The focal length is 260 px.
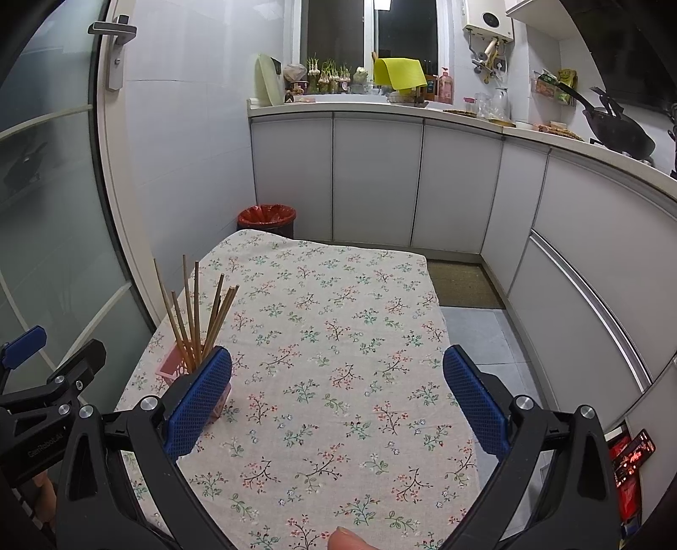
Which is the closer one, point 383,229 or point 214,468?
point 214,468

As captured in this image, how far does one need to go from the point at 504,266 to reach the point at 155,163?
1332 mm

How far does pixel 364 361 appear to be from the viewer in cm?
43.5

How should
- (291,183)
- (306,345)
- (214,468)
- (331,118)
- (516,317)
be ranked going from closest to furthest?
1. (214,468)
2. (306,345)
3. (516,317)
4. (331,118)
5. (291,183)

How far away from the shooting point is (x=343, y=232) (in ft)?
4.192

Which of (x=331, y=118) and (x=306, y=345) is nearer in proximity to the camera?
(x=306, y=345)

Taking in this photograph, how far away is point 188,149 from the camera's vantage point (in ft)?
2.188

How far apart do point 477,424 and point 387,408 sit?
0.318 m

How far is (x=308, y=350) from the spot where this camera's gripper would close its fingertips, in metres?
0.346

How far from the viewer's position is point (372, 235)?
4.165 feet

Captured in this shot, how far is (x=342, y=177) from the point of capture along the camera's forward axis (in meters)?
1.129

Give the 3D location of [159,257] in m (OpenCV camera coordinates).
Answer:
(-0.515, -0.054, 0.623)

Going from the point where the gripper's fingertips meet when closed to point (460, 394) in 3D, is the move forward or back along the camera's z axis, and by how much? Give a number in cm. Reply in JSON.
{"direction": "back", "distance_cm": 4.0}

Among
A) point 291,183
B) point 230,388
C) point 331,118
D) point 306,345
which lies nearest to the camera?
point 230,388

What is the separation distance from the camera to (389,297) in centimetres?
57.9

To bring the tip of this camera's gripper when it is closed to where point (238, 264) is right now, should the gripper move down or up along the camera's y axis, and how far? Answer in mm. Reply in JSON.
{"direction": "up", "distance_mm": 69}

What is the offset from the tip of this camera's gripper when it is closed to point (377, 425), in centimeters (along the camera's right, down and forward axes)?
(5.4, 17.9, 20.0)

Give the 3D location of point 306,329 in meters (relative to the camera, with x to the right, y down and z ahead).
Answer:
(-0.063, 0.104, 0.501)

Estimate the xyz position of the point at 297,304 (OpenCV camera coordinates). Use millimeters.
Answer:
(-90, 61, 560)

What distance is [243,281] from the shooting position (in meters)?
0.618

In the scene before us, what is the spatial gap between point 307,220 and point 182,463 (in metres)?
1.157

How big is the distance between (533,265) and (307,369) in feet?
2.765

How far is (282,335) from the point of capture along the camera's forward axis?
48.6 centimetres

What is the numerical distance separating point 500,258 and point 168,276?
4.255 feet

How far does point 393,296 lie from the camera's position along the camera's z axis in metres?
0.583

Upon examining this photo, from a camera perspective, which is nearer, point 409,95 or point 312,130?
point 312,130

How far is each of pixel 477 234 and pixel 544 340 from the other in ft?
2.273
